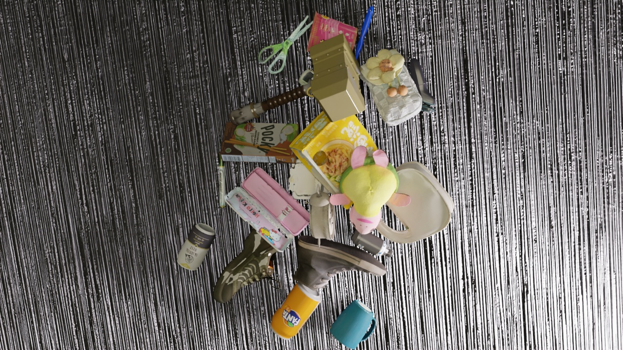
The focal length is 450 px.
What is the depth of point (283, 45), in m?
1.113
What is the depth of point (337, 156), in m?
1.050
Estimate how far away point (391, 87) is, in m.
1.013
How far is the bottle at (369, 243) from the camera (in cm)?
115.5
